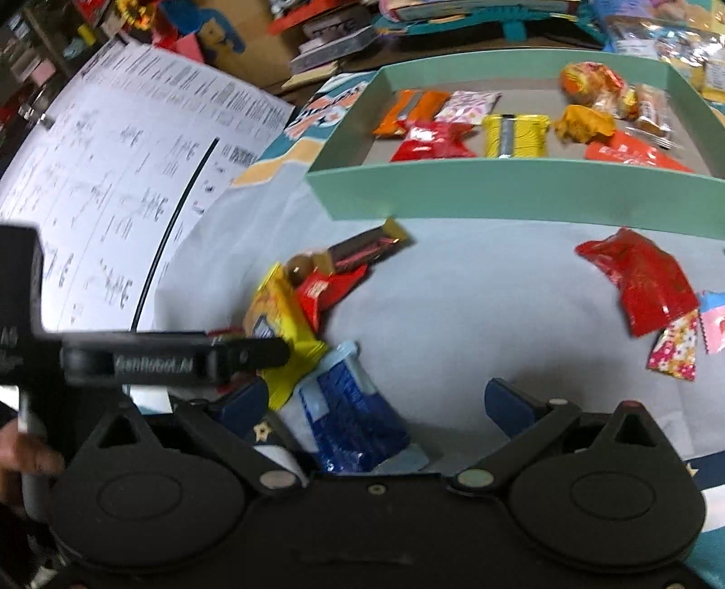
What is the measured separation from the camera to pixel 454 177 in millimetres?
220

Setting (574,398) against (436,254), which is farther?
(436,254)

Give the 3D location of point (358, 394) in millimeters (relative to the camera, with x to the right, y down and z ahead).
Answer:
(-10, 57, 193)

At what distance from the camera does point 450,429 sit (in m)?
0.176

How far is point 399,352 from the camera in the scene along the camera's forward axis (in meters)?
0.213

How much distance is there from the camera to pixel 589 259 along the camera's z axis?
19.2 cm

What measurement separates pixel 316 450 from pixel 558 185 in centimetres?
23.1

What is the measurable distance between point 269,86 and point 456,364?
80.8 cm

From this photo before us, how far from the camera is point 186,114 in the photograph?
0.510 metres

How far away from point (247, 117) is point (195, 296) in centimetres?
47.5

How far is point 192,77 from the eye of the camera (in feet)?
1.760

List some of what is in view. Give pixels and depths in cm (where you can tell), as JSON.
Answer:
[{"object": "red packet", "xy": [644, 281], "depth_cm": 15.0}, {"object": "yellow packet", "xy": [281, 317], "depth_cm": 21.7}, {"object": "blue packet", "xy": [354, 408], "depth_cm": 18.9}, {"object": "small floral packet", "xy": [675, 349]}, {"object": "tray", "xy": [499, 195], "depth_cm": 22.0}, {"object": "large printed sheet", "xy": [113, 181], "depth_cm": 40.9}]

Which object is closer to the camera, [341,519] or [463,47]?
[341,519]

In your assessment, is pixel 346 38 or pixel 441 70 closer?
pixel 441 70

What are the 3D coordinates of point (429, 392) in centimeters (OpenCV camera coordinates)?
(3.2, 5.5, 19.2)

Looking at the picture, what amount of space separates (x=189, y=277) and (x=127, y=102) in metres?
0.457

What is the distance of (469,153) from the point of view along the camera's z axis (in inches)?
10.74

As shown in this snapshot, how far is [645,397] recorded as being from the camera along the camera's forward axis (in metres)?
0.136
